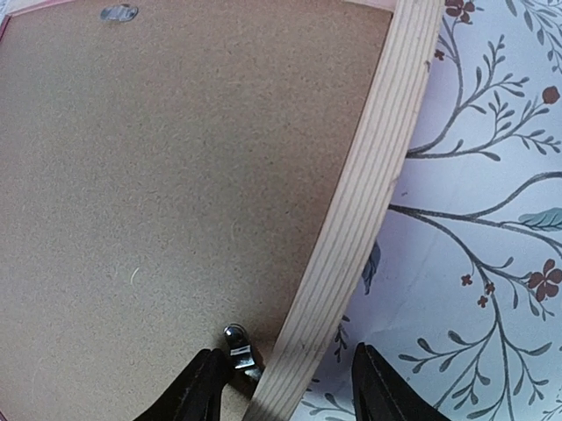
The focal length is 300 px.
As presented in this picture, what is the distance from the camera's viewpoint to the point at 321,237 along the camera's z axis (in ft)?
0.26

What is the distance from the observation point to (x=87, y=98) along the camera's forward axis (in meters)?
0.12

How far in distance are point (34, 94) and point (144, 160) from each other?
0.11 metres

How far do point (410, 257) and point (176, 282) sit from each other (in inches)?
3.23

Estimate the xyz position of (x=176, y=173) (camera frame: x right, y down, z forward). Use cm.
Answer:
(-3.9, -1.3, 10.3)

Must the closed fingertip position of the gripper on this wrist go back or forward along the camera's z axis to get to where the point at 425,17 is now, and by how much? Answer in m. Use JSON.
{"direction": "back", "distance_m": 0.021}

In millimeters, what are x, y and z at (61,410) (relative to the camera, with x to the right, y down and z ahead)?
(-138, 127, 122)

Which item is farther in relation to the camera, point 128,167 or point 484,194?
point 128,167

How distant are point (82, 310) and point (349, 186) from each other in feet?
0.42

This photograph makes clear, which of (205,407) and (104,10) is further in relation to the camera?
(104,10)

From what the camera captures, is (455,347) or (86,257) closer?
(455,347)

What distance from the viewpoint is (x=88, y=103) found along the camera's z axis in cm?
11.5

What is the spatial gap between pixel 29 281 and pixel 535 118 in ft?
0.81

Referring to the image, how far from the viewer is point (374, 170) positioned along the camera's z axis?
0.08 metres

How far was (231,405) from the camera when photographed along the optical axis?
0.10 metres

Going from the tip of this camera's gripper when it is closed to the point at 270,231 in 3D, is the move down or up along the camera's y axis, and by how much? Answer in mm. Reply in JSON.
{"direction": "up", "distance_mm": 45}

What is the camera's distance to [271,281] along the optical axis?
3.76 inches

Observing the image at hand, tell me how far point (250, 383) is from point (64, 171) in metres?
0.13

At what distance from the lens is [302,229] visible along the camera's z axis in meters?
0.09

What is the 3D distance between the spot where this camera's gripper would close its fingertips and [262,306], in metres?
0.02

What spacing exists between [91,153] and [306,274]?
10.5 centimetres

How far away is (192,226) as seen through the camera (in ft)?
0.33

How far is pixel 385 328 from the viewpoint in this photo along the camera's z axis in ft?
0.30

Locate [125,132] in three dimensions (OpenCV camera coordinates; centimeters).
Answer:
(-6.5, -3.1, 10.9)

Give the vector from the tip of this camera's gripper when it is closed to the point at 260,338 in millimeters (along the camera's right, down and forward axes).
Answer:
(-9, -8, 3)
